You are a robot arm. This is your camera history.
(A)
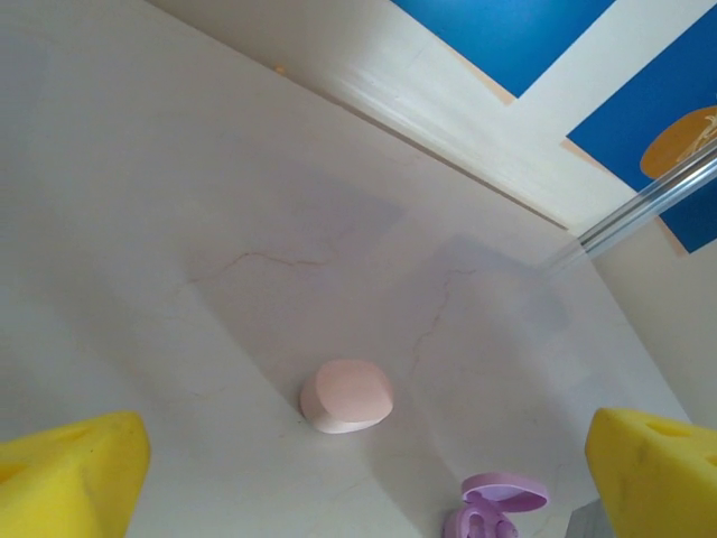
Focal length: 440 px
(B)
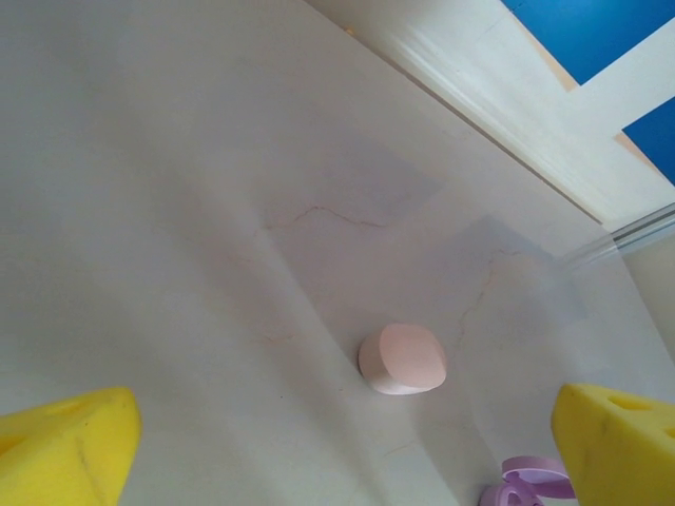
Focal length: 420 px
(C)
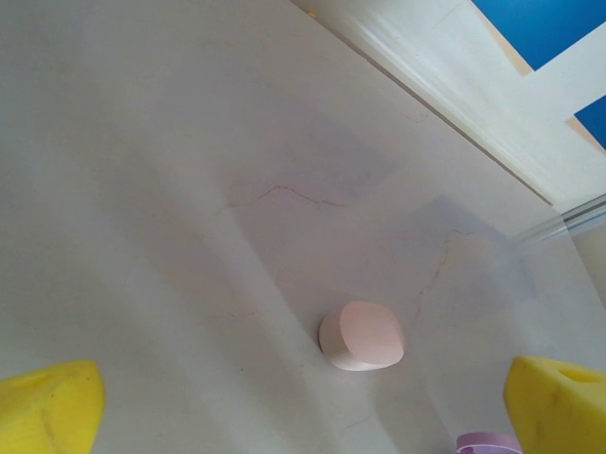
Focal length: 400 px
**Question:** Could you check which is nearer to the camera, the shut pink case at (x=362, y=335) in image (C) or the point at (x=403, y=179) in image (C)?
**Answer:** Should be the shut pink case at (x=362, y=335) in image (C).

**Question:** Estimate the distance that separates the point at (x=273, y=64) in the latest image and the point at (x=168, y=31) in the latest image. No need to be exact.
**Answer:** Roughly 11 cm.

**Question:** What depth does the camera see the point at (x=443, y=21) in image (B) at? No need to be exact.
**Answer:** Depth: 50 cm.

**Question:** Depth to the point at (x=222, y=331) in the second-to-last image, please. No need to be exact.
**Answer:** Roughly 21 cm.

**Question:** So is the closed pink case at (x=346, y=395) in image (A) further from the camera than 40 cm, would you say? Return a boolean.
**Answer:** False

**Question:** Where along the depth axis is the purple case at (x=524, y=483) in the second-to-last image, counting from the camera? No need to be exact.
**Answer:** 27 cm or so.

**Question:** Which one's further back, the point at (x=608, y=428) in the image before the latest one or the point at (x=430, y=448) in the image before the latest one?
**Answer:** The point at (x=430, y=448) in the image before the latest one is the more distant one.

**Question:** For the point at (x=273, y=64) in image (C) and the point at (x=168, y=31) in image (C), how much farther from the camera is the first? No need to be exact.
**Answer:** 7 cm, approximately.

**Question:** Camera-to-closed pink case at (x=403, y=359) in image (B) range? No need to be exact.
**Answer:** The closed pink case at (x=403, y=359) in image (B) sits about 24 cm away.

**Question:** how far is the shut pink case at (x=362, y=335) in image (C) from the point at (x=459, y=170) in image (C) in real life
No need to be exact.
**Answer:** approx 40 cm

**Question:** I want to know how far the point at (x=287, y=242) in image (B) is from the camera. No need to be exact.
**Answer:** 27 cm, roughly.

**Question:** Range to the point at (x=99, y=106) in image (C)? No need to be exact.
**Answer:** Its depth is about 23 cm.

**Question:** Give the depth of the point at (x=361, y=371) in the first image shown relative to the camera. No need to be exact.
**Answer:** It's 28 cm away.

